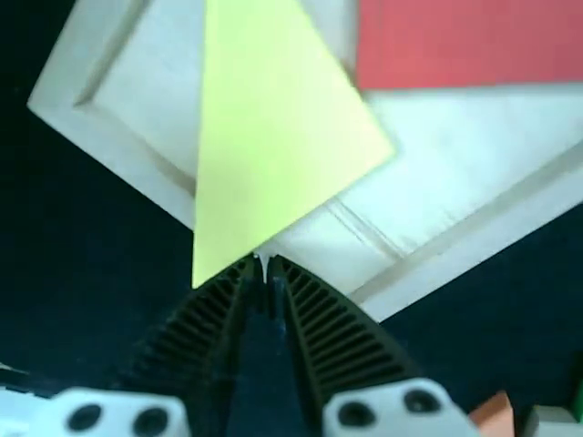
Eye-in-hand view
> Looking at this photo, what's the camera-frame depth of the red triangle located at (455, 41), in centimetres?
9.5
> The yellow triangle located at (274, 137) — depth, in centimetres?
11.2
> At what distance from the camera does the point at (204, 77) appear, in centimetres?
10.6
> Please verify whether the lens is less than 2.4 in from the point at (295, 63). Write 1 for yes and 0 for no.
0
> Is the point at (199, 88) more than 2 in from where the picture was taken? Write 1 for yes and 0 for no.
1
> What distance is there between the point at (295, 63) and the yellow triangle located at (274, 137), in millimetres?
20
